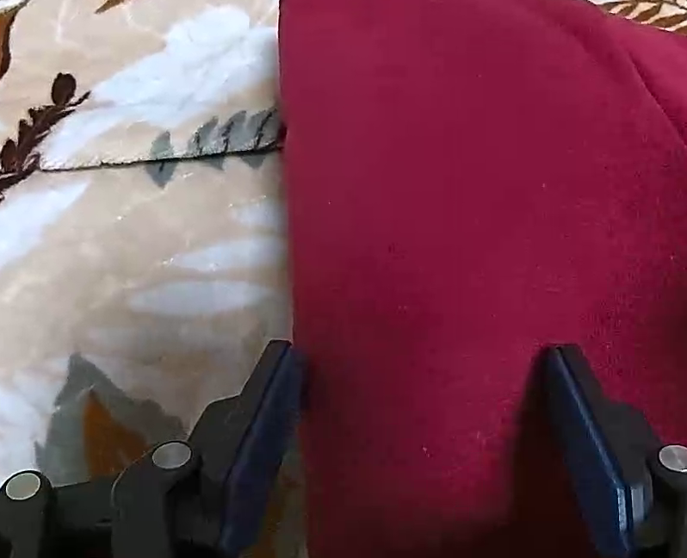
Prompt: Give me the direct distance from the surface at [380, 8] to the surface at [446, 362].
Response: 13.8 centimetres

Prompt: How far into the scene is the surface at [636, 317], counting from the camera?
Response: 12.1 centimetres

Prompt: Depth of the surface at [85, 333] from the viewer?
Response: 18.1 centimetres

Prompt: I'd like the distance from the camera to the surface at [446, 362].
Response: 11.8 centimetres

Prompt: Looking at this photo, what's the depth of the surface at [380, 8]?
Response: 18.2 centimetres

